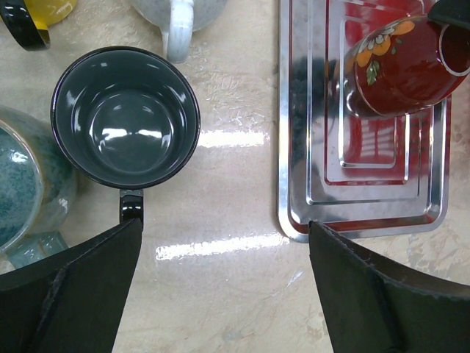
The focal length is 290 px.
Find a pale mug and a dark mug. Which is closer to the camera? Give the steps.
Pale mug: pixel (175, 15), depth: about 19.6 cm
Dark mug: pixel (124, 117), depth: about 25.0 cm
Depths: 19.6 < 25.0
Answer: pale mug
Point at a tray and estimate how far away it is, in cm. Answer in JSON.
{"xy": [308, 146], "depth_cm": 32.3}
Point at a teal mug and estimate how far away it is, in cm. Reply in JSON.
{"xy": [23, 184], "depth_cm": 16.6}
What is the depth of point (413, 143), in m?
0.38
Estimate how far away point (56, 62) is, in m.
0.24
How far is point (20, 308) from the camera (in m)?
0.07
